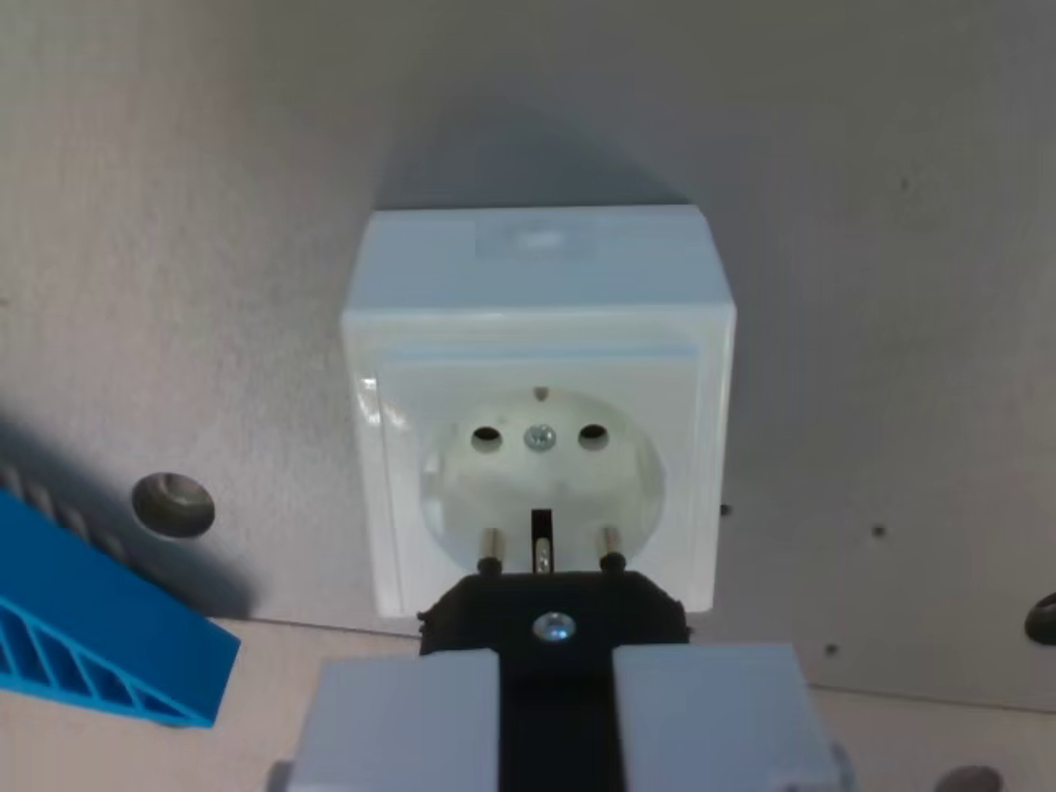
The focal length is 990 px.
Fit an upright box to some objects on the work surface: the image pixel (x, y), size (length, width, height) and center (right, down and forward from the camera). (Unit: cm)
white power socket: [571, 363]; [6.0, 5.8, 5.1]; [0.3, 0.0, 18.4] cm

